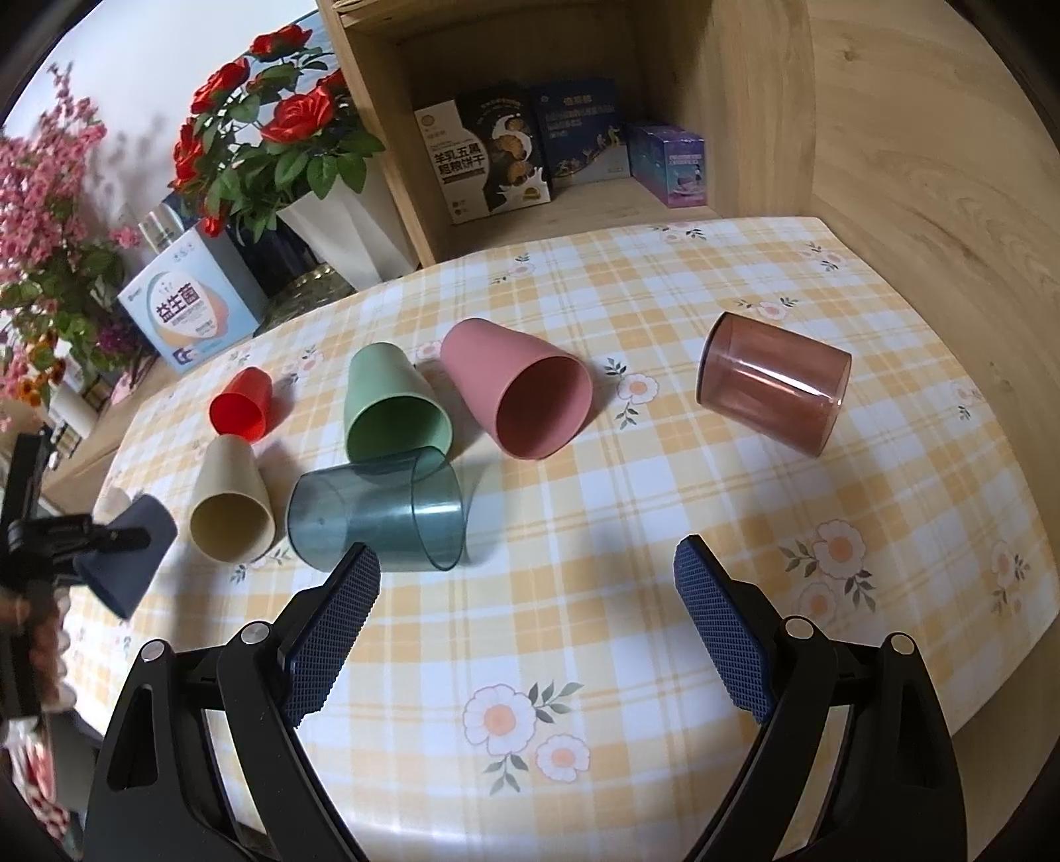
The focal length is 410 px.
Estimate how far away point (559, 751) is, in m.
0.157
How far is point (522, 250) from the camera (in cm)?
45.8
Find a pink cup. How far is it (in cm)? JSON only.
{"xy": [550, 381], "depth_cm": 27.9}
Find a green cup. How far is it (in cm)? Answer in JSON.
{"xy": [391, 411], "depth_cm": 30.3}
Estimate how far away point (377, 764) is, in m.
0.164
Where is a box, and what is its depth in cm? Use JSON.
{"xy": [483, 144], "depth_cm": 51.5}
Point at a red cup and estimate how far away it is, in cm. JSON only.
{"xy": [240, 405], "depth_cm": 36.1}
